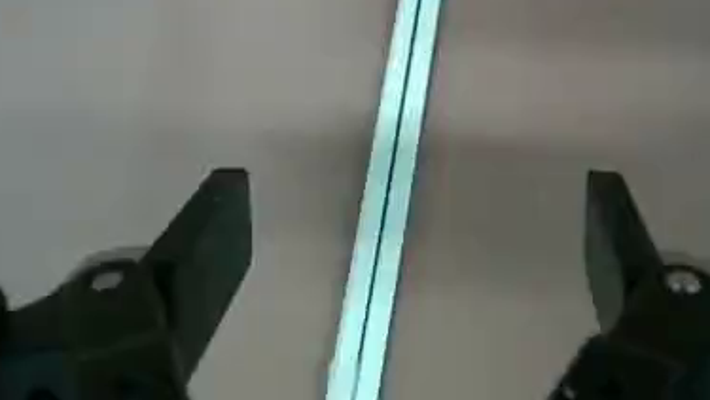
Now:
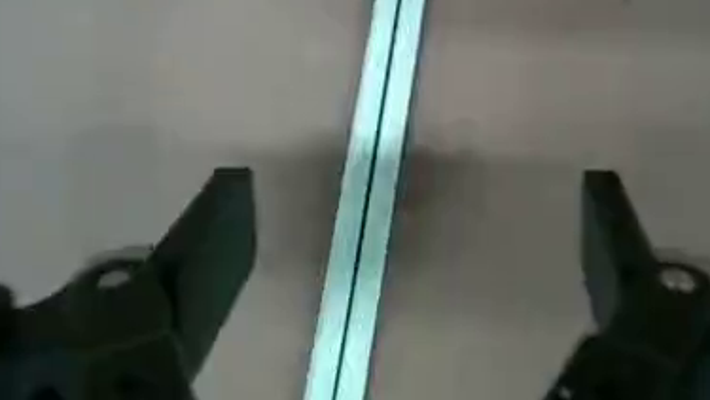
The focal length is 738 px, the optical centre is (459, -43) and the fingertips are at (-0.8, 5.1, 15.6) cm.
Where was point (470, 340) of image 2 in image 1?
[484, 308]
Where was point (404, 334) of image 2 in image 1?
[422, 302]
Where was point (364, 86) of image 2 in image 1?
[386, 84]
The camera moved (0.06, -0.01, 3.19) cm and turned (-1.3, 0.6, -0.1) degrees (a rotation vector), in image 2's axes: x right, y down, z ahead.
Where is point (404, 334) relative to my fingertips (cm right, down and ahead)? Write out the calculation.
In image 1: (422, 302)
Lens distortion: small
Without the rotation = (422, 302) rotated by (1.3, -0.6, 0.1) degrees = (414, 282)
Shift in y = 282 − 334 = -52 px
Pixels from centre = 282 − (-43) = 325 px
Depth = (focal length × move down − pixels from centre × move ahead) / shift = (738 × (-0.01) − 325 × 3.19) / (-52) = (-7.38 − 1036.75) / (-52) = -1044.13 / (-52) = 20.1 cm
Right of the camera = (x − centre x) × depth / focal length = (404 − 459) × 20.1 / 738 = -1.5 cm
Down from the camera = (y − centre y) × depth / focal length = (334 − (-43)) × 20.1 / 738 = 10.3 cm
From the fingertips = (right, down, depth) − fingertips = (-1.5, 10.3, 20.1) − (-0.8, 5.1, 15.6) = (-0.7, 5.2, 4.5) cm
Between the fingers? no
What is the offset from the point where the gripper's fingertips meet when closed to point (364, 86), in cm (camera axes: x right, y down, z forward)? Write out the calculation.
In image 1: (386, 84)
Lens distortion: small
Without the rotation = (386, 84) rotated by (1.3, -0.6, 0.1) degrees = (378, 67)
Shift in y = 67 − 86 = -19 px
Pixels from centre = 67 − (-43) = 110 px
Depth = (focal length × move down − pixels from centre × move ahead) / shift = (738 × (-0.01) − 110 × 3.19) / (-19) = (-7.38 − 350.9) / (-19) = -358.28 / (-19) = 18.9 cm
Right of the camera = (x − centre x) × depth / focal length = (364 − 459) × 18.9 / 738 = -2.4 cm
Down from the camera = (y − centre y) × depth / focal length = (86 − (-43)) × 18.9 / 738 = 3.3 cm
From the fingertips = (right, down, depth) − fingertips = (-2.4, 3.3, 18.9) − (-0.8, 5.1, 15.6) = (-1.6, -1.8, 3.3) cm
Between the fingers? no
